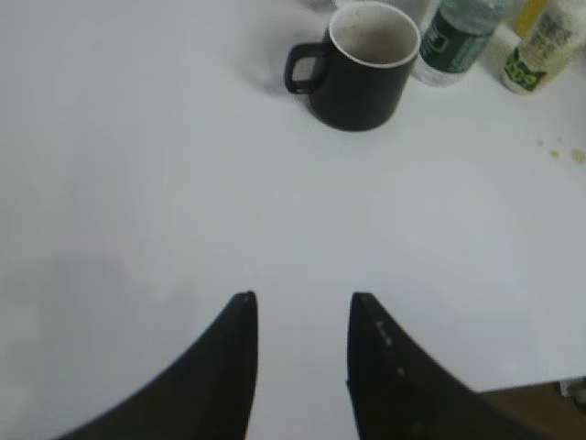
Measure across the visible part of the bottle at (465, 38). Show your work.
Real size ≈ 5.6 cm
Endpoints: (435, 17), (482, 50)
Size in pixels = √((482 - 435)² + (50 - 17)²) = 57 px
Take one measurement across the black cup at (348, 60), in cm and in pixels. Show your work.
Real size ≈ 9.4 cm
Endpoints: (305, 43), (404, 82)
Size in pixels = √((404 - 305)² + (82 - 43)²) = 106 px
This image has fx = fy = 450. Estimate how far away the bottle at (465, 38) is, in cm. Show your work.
Distance from the camera = focal length × real size / size in pixels = 450 × 5.6 / 57 = 44.2 cm
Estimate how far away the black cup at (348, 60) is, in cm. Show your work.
Distance from the camera = focal length × real size / size in pixels = 450 × 9.4 / 106 = 39.9 cm
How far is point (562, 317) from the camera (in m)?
0.371
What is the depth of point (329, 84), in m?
0.406
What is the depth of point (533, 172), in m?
0.440
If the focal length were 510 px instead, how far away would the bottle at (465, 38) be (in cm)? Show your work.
Distance from the camera = focal length × real size / size in pixels = 510 × 5.6 / 57 = 50.1 cm
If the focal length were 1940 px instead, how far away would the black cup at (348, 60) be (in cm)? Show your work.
Distance from the camera = focal length × real size / size in pixels = 1940 × 9.4 / 106 = 172.0 cm
